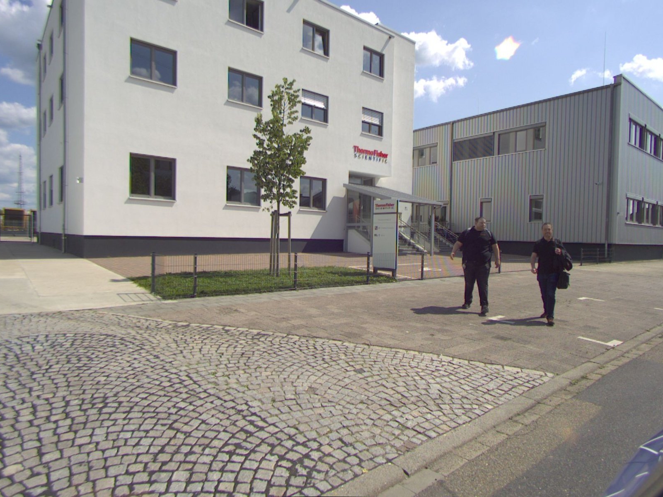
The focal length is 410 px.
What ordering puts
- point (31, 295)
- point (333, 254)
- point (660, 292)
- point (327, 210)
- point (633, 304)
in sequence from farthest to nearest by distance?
point (327, 210) > point (333, 254) > point (660, 292) > point (633, 304) > point (31, 295)

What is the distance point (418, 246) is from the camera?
2446 cm

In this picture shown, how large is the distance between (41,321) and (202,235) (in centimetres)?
1263

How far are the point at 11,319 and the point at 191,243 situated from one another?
12130 mm

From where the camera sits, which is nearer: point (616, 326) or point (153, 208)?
point (616, 326)

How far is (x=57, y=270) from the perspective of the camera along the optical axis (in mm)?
11773

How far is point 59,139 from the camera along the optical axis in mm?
20761

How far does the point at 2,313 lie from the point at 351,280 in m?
7.58

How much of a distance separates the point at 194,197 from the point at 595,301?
15247 millimetres

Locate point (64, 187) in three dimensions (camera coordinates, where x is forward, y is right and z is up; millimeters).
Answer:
(19105, -12580, 2754)

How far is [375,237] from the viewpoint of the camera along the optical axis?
13454 mm

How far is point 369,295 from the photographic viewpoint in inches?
374

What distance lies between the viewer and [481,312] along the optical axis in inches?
322

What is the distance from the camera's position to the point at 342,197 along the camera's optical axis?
939 inches

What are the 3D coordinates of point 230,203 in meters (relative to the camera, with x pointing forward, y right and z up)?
(19.49, -4.81, 2.08)

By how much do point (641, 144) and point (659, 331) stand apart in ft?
86.7

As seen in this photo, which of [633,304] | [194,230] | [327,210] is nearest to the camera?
[633,304]

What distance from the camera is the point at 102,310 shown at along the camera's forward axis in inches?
278

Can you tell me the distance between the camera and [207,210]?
732 inches

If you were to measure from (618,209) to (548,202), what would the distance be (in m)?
4.05

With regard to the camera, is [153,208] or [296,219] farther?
[296,219]

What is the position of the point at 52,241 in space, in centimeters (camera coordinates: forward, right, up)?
(2321, -1600, 40)
